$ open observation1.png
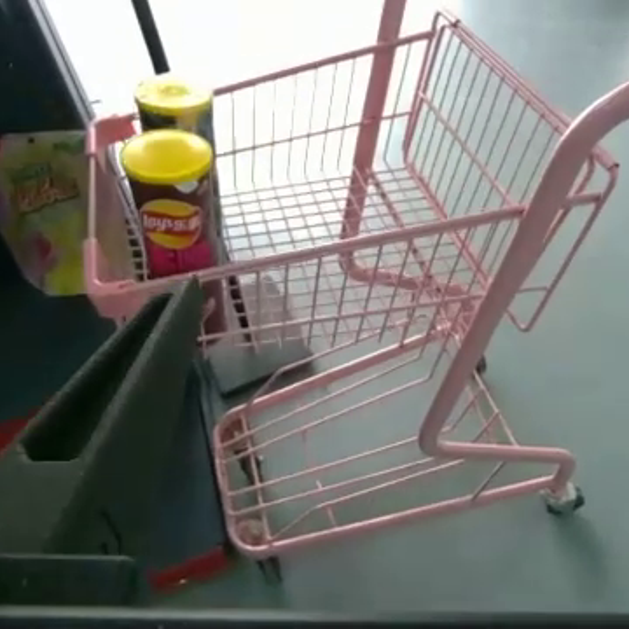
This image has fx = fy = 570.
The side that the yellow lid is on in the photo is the left.
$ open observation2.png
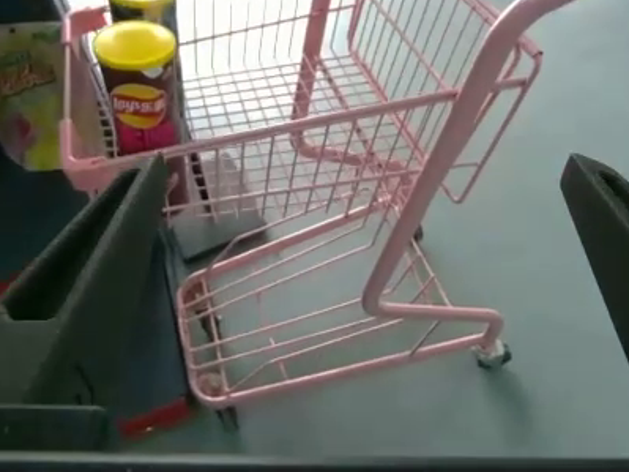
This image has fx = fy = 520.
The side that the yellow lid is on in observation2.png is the left.
